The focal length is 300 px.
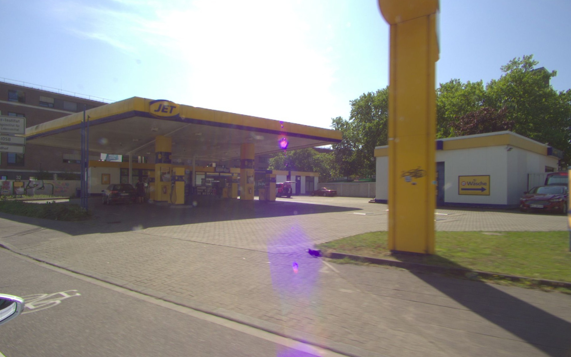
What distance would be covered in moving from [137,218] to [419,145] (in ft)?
40.2

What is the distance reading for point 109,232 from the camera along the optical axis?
9.73 m

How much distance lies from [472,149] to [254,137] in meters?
14.7

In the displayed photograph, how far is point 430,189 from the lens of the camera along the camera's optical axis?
5.60 meters

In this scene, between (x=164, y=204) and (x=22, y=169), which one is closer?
(x=164, y=204)

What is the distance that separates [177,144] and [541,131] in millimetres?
38814

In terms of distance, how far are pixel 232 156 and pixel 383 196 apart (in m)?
18.4

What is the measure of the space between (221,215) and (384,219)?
773cm

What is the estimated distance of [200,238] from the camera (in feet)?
28.7

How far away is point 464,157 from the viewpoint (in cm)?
1929

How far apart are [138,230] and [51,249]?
2.83 meters

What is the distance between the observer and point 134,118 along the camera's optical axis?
1564 cm

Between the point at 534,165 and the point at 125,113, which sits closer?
the point at 125,113

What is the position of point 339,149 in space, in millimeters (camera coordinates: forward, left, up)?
(57931, -10528, 5487)

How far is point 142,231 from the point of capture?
9.70 m

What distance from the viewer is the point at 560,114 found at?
33.9 m

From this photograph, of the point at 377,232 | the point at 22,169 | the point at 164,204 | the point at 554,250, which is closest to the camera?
the point at 554,250

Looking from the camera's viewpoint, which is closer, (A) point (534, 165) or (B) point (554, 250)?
(B) point (554, 250)

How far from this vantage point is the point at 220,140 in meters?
22.9

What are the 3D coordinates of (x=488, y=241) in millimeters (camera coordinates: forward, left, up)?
(6934, -4786, -1429)

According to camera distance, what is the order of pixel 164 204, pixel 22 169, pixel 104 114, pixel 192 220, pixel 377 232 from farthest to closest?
1. pixel 22 169
2. pixel 164 204
3. pixel 104 114
4. pixel 192 220
5. pixel 377 232

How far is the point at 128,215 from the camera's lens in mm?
14139

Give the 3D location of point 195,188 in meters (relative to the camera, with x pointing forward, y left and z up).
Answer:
(34.85, 10.58, -1.15)
